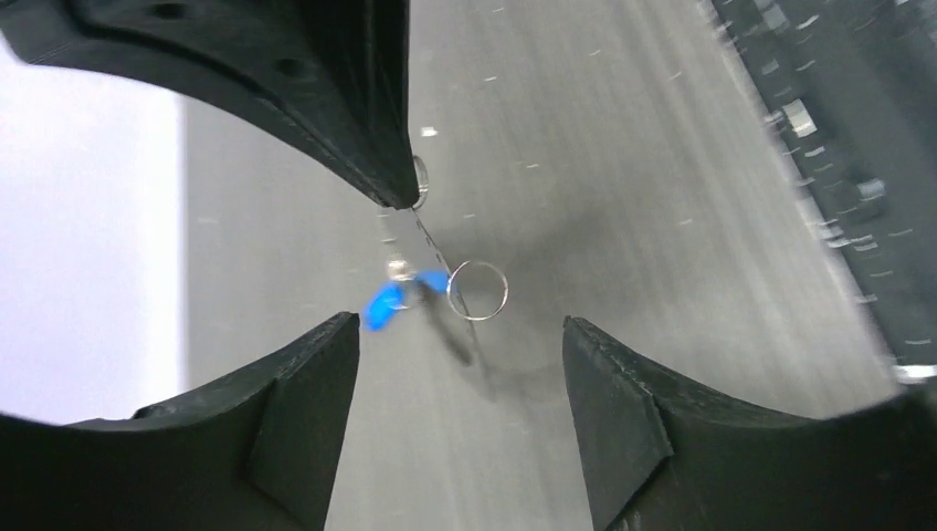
Q1. how far in front of the tool tip is the blue key at pixel (385, 304), along the approach
A1. 13.5cm

Q2. Side of the blue key at pixel (385, 304) with respect to the end effector: left or right?
A2. left

